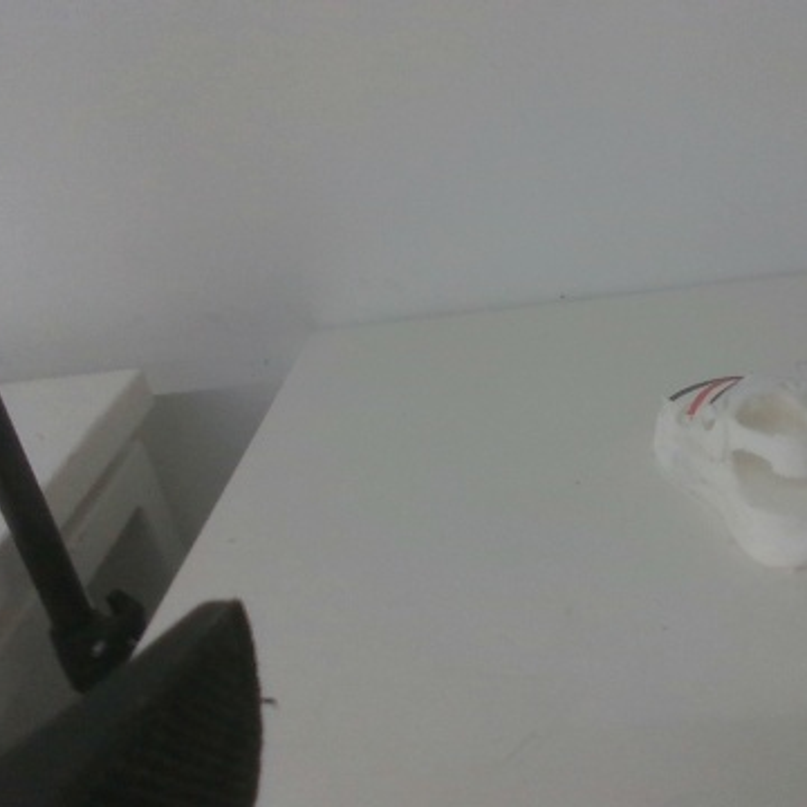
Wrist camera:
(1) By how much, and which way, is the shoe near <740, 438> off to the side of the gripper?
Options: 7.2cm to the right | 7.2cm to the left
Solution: 7.2cm to the right
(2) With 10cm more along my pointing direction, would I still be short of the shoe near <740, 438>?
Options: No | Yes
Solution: Yes
